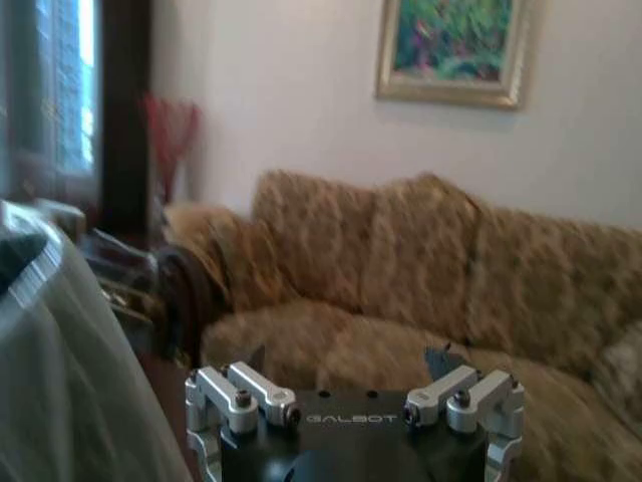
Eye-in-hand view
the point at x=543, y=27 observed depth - 171 cm
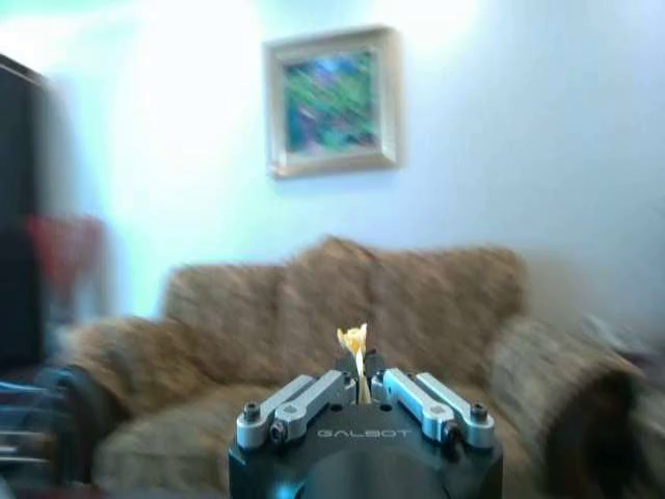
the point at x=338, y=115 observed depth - 216 cm
